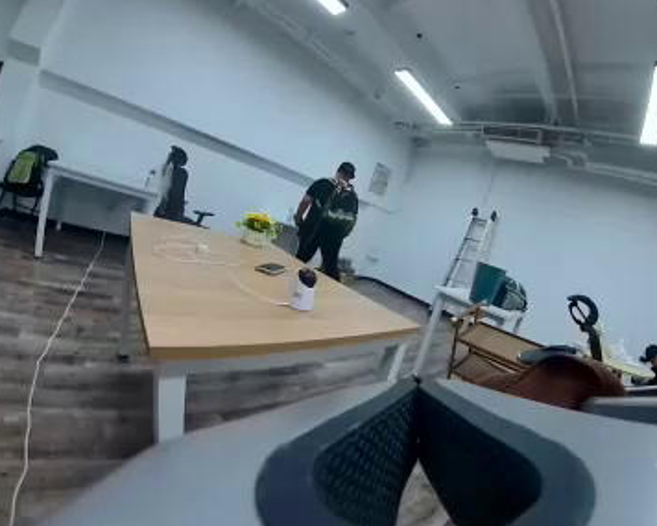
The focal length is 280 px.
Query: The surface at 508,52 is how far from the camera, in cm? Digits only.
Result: 220.2
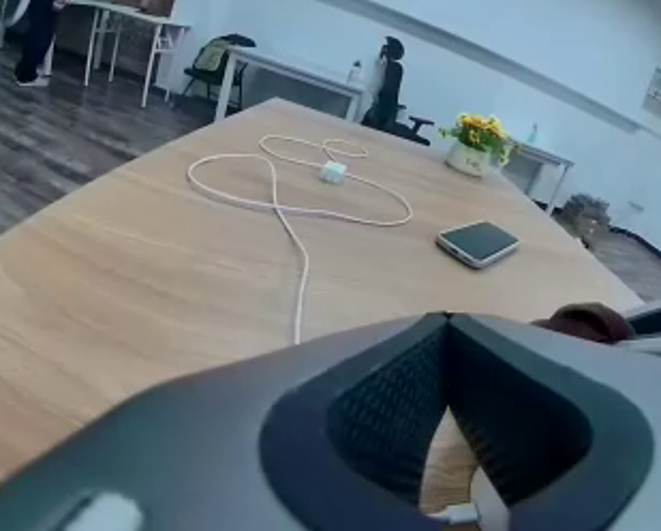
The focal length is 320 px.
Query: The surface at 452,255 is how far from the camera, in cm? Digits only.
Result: 42.1
